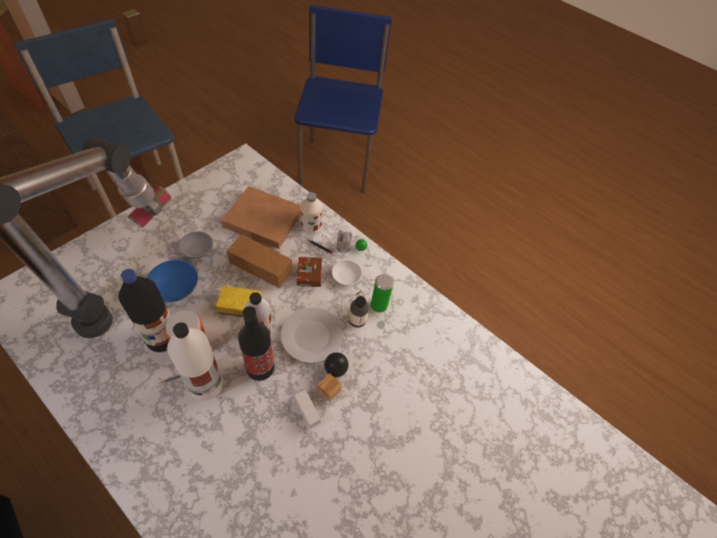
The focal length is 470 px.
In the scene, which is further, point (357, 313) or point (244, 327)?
point (357, 313)

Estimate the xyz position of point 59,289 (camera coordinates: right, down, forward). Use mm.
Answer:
(-709, 48, 1124)

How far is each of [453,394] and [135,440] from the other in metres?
0.819

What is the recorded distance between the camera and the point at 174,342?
102.1 centimetres

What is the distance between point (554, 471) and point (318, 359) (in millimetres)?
669

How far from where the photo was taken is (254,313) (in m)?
1.047

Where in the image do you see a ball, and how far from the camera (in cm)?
[336,364], 124.8 cm

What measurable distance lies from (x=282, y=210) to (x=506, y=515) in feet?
3.571

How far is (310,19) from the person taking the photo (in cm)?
242.2

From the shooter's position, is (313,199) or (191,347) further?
(313,199)

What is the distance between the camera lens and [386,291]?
1.328 m

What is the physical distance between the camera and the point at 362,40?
97.91 inches

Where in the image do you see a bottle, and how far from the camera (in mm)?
(194, 362), 1048 mm

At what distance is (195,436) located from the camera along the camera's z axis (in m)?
1.174

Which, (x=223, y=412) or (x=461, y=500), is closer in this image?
(x=461, y=500)

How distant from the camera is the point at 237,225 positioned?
1.528 metres

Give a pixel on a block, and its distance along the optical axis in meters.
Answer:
[307,409], 1.206 meters

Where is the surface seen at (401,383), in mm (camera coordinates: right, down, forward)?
(119, 314, 1301)

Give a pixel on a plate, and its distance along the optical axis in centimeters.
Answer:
(311, 334), 135.8 centimeters

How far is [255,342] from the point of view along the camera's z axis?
110.8 cm

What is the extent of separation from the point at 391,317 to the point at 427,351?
14.8cm
